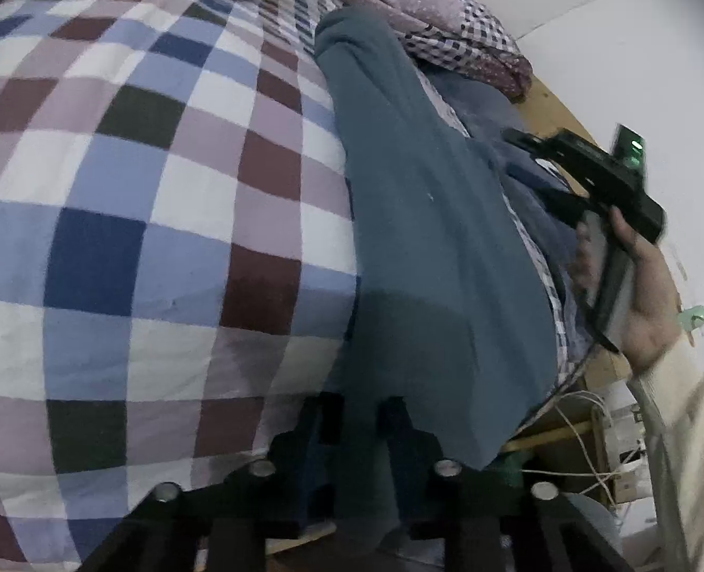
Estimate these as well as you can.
### depth of the checked bed sheet at x=122, y=223
Report lengths in cm.
6.7

### Please identify which of pixel x=593, y=153 and pixel x=587, y=139 is nearest the camera.
pixel x=593, y=153

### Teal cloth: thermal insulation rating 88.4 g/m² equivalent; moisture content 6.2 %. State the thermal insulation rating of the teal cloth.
The teal cloth's thermal insulation rating is 88.4 g/m² equivalent.

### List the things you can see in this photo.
checked fabric, teal cloth, hand, black handheld device, white cables, dark gripper jaws

### How far away from the viewer does pixel x=518, y=184 sit (cm)?
67.5

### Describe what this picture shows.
A dark gripper is over a teal cloth lying beside checked fabric, while a hand on the right holds a black device with a green light.

### Next, the distance between the checked bed sheet at x=122, y=223 and pixel x=593, y=153. Report lengths in cm.
30.7

